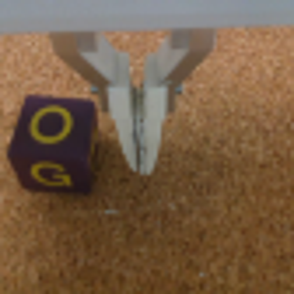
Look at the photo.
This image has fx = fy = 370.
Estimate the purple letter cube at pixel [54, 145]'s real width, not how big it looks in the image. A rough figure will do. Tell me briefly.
Around 4 cm, I'd say.

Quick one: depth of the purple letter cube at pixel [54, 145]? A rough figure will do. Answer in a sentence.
I'd estimate 17 cm.

